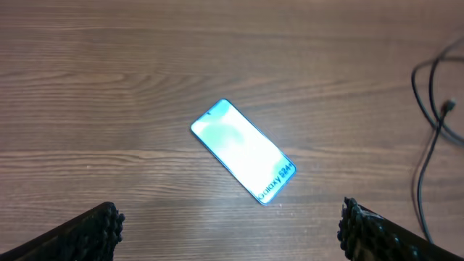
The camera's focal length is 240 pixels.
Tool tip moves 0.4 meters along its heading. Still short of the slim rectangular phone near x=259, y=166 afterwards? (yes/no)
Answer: no
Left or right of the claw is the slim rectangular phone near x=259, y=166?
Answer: right
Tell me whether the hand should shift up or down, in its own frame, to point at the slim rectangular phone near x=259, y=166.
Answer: down
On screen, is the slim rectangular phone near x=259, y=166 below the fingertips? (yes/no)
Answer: no
